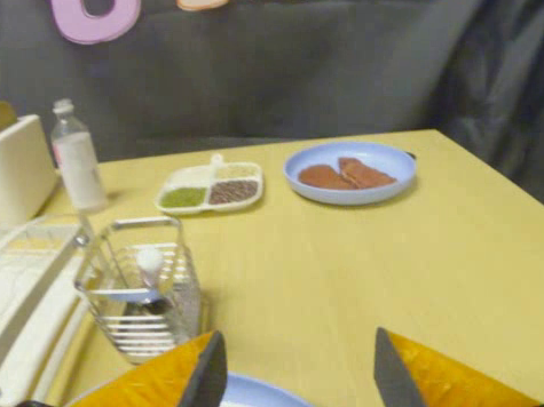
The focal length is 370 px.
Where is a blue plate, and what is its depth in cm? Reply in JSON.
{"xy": [379, 157], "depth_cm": 58.2}
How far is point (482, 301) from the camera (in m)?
0.318
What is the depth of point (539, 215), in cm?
44.2
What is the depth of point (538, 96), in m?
0.828
